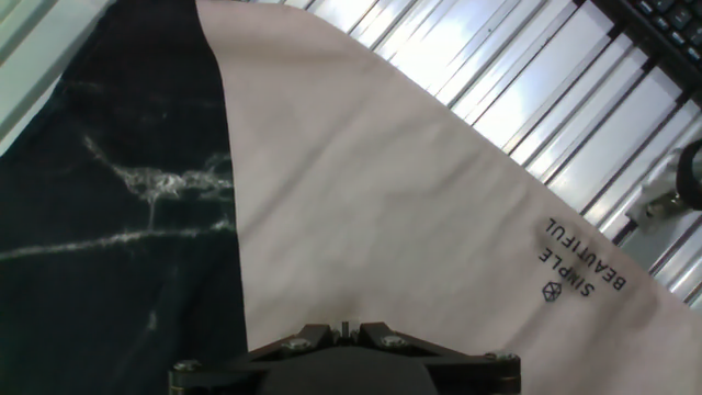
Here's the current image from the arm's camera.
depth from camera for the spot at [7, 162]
Estimated at 40.4 centimetres.

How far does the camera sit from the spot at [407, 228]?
I'd estimate 41.2 centimetres.

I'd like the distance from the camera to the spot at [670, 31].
The spot at [670, 31] sits about 39.3 centimetres away.

